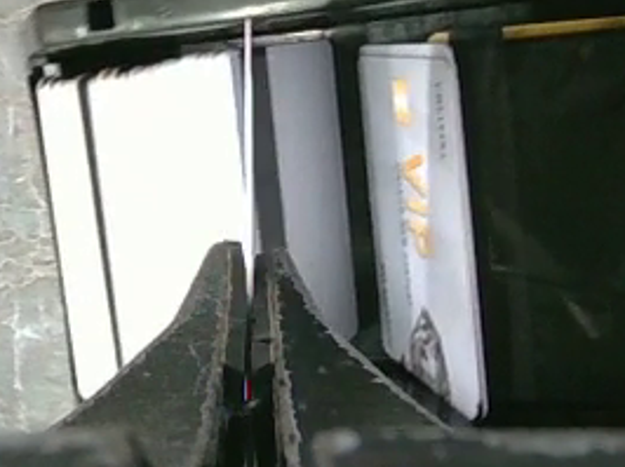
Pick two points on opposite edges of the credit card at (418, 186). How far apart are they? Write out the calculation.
Real span ≈ 8.7 cm
Opposite edges: (406, 45), (437, 393)
Span in the image = √((437 - 406)² + (393 - 45)²) = 349 px
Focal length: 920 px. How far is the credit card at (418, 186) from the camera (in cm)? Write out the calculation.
Distance from the camera = focal length × real span / span in the image = 920 × 8.7 / 349 = 22.9 cm
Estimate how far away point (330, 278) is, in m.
0.24
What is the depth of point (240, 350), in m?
0.10
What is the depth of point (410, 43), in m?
0.23
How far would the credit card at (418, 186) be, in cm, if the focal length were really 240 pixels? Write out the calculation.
Distance from the camera = focal length × real span / span in the image = 240 × 8.7 / 349 = 6.0 cm
